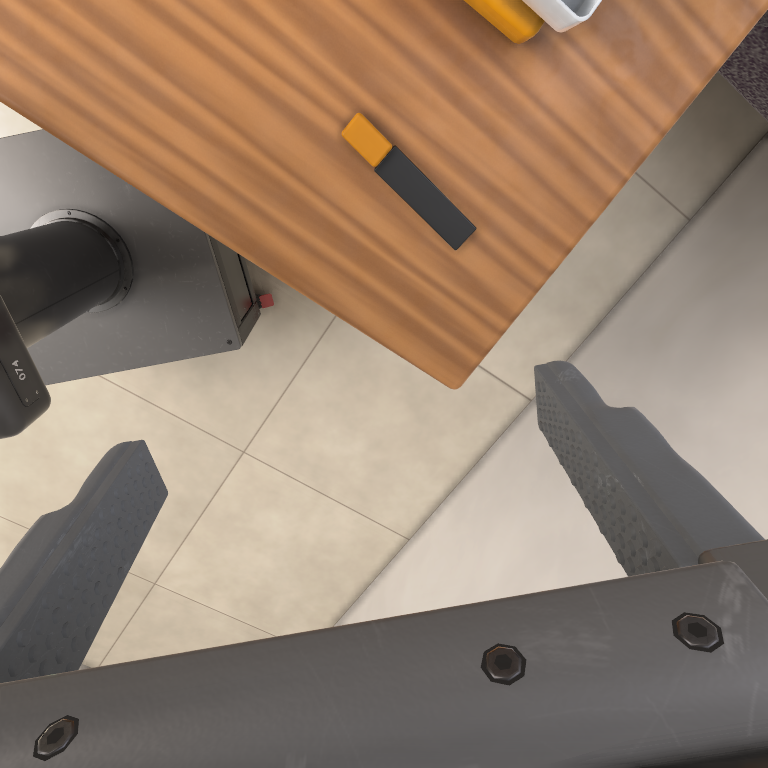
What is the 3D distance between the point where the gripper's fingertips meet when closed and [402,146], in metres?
0.504

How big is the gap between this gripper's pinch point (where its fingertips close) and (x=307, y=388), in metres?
1.342

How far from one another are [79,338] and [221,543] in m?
0.857

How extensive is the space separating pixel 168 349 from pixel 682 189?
49.46 inches

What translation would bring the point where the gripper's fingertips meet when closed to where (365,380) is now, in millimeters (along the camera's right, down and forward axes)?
(-40, -23, 1323)

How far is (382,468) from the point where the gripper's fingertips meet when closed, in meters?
1.464

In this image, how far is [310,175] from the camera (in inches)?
23.05

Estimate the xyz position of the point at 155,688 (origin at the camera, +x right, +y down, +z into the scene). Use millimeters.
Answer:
(-27, 36, 63)

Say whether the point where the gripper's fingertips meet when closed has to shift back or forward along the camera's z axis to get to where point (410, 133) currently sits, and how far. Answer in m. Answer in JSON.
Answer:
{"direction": "forward", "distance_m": 0.419}

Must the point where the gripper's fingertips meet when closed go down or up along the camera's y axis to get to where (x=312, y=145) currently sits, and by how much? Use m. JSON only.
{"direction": "up", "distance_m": 0.270}

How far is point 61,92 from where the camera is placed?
544mm

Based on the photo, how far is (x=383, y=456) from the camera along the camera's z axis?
1.581 meters

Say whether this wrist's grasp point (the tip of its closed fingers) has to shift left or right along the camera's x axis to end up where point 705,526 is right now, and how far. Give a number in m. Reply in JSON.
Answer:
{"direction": "right", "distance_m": 0.063}

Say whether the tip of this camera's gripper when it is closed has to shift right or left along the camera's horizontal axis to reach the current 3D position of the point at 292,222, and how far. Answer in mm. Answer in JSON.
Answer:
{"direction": "left", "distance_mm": 92}

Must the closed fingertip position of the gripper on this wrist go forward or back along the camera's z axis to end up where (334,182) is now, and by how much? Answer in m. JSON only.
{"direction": "forward", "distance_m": 0.436}

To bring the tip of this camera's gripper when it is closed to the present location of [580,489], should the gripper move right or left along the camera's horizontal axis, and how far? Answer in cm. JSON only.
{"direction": "right", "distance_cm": 5.7}

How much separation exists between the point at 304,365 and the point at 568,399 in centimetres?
135.1

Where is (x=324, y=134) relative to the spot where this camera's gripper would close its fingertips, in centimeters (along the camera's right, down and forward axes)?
(-5.2, -28.0, 41.6)

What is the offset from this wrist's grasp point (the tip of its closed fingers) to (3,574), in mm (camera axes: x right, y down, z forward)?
(-65, 25, -46)

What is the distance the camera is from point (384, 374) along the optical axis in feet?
4.829
